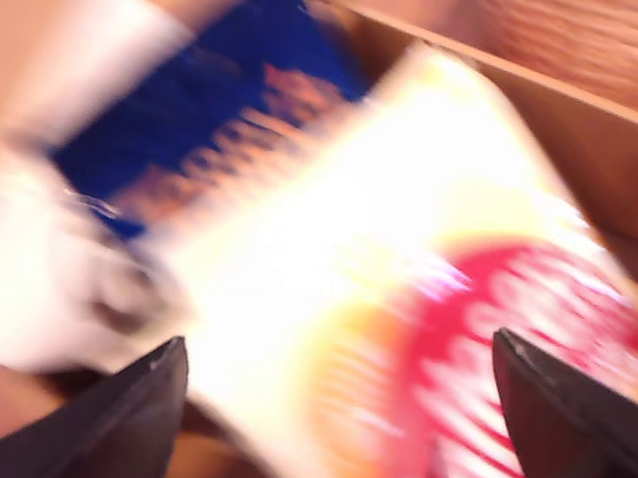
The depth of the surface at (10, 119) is 9 in.
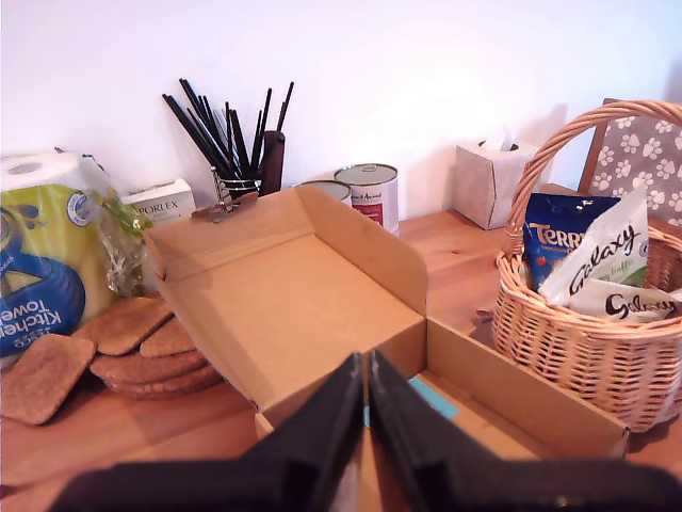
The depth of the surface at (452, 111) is 32 in.
